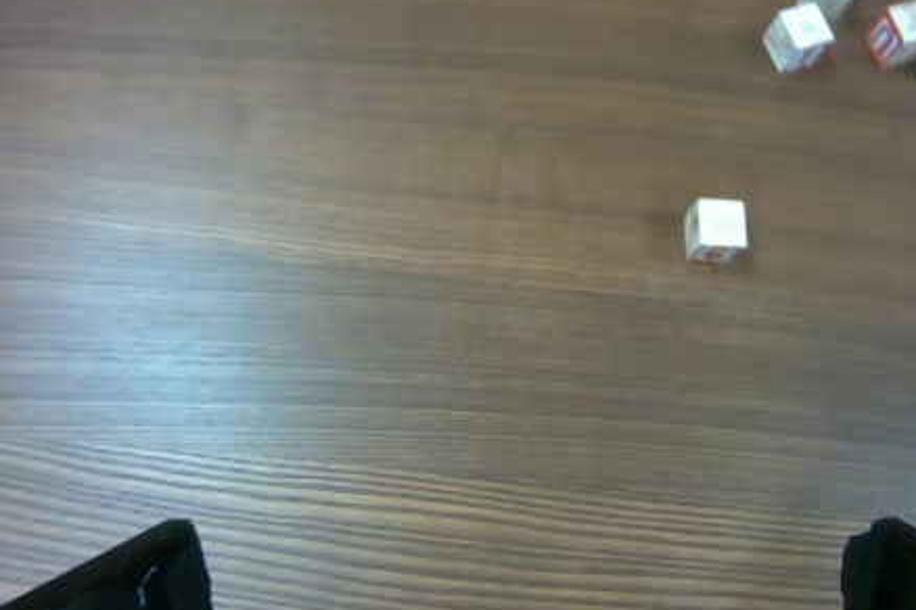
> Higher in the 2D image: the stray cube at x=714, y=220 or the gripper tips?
The stray cube at x=714, y=220 is higher in the 2D image.
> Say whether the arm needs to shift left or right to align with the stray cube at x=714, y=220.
Right, I think.
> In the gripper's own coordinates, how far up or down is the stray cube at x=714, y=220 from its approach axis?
Move 5.6 cm down.
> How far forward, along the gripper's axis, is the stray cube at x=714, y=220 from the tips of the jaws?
Around 32.4 cm forward.
